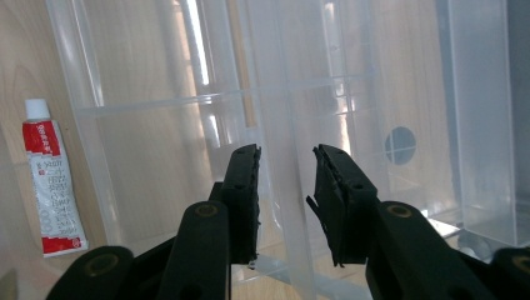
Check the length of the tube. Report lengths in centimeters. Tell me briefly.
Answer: That's around 13.1 centimetres.
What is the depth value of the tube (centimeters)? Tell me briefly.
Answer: The camera is 22.0 centimetres from the tube.
